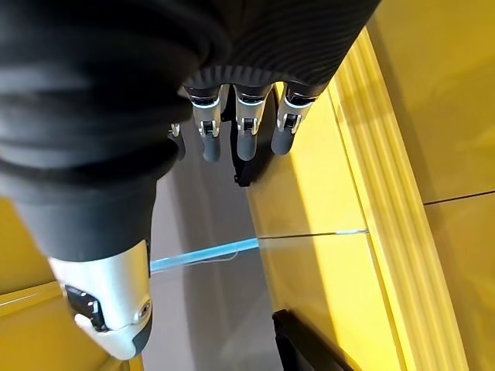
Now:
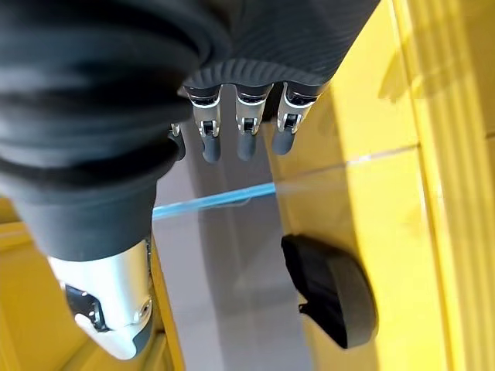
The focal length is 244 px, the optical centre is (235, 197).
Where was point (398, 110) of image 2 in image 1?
[349, 198]
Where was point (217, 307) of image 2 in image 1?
out of view
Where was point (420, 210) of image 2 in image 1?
[378, 292]
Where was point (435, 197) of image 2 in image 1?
[388, 281]
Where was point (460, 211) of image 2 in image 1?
[412, 296]
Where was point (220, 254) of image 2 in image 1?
[206, 315]
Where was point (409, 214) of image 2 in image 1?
[370, 294]
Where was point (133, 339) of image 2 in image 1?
on the gripper
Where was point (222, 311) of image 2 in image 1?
out of view
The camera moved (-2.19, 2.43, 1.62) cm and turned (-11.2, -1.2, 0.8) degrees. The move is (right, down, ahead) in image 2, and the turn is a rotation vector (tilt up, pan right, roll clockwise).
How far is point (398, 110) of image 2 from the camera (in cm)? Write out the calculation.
Match in image 1: (349, 198)
Lens distortion: small
Without the rotation = (349, 198) rotated by (11.2, 1.2, -0.8) degrees = (357, 148)
Shift in x = 357 - 398 = -41 px
Pixels from centre = 357 - 235 = 122 px
Depth = (focal length · move right - pixels from centre · move ahead) / shift = (244 · (-2.19) - 122 · 1.62) / (-41) = (-534.36 - 197.64) / (-41) = -732 / (-41) = 17.9 cm
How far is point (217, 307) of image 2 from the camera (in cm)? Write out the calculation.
Match in image 1: out of view, so can't triangulate
Depth by eye ≈ 86.6 cm
